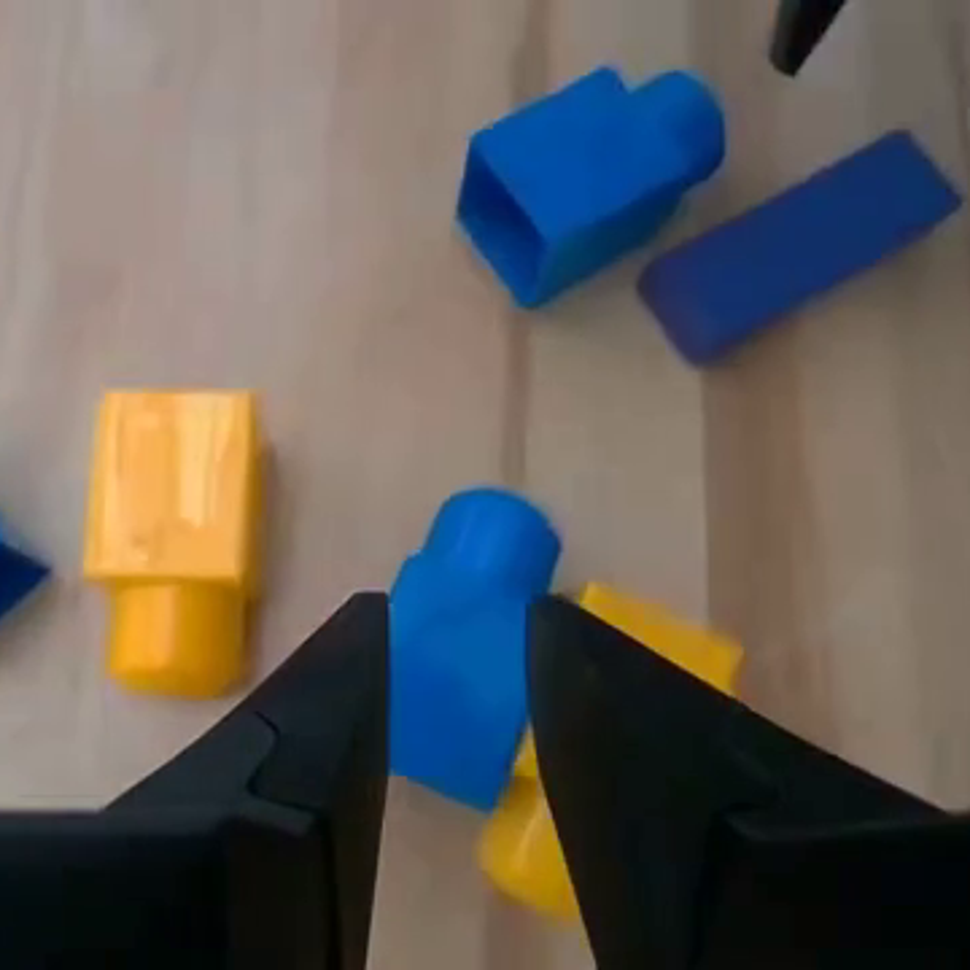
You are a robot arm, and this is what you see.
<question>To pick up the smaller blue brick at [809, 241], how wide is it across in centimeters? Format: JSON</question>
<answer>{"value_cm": 2.4}</answer>
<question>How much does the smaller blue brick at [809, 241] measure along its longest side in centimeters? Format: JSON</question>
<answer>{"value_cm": 7.5}</answer>
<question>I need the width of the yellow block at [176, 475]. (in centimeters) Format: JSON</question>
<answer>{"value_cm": 3.2}</answer>
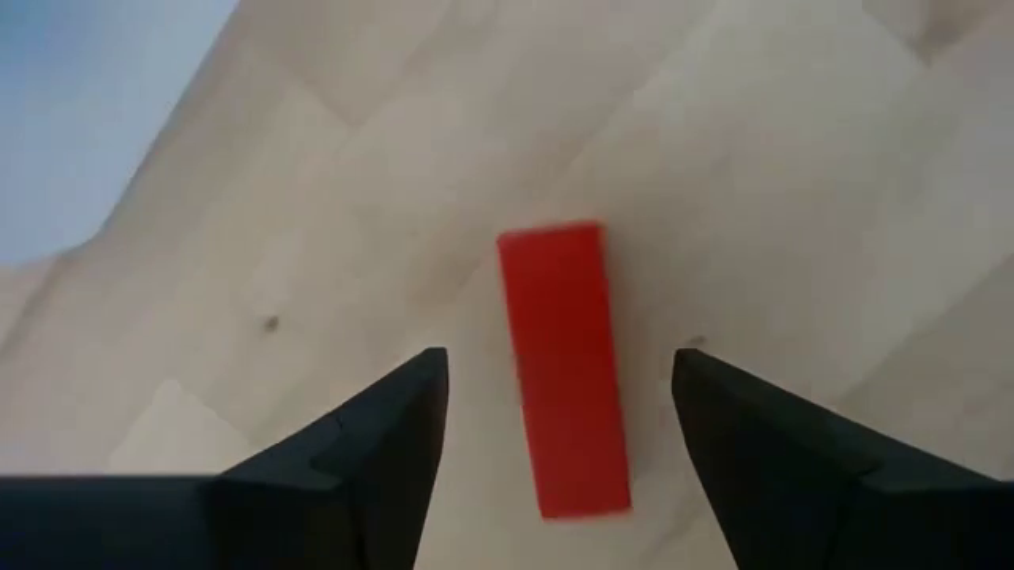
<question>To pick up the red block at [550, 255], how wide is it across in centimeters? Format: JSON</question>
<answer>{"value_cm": 2.3}</answer>
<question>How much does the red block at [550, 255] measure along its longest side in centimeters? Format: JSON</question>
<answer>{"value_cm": 7.3}</answer>
